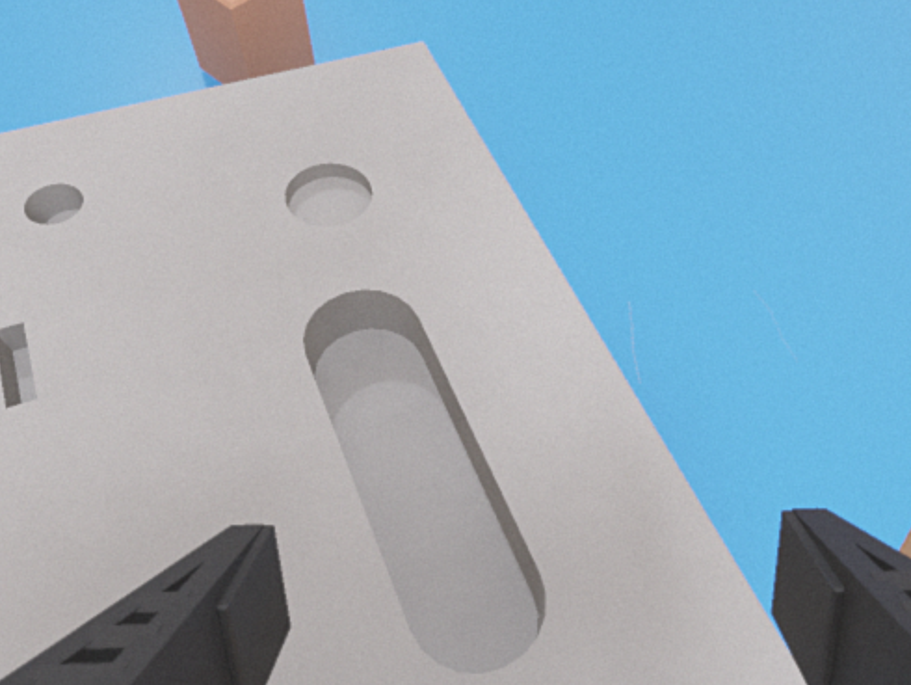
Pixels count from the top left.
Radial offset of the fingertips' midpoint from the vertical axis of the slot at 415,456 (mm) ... 39
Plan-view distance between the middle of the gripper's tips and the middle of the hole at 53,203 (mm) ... 144
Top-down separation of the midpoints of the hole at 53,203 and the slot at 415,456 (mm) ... 107
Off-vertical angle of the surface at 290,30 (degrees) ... 0
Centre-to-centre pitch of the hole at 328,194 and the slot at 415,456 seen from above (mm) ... 74
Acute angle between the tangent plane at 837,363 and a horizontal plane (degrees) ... 0
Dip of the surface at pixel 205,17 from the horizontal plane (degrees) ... 90
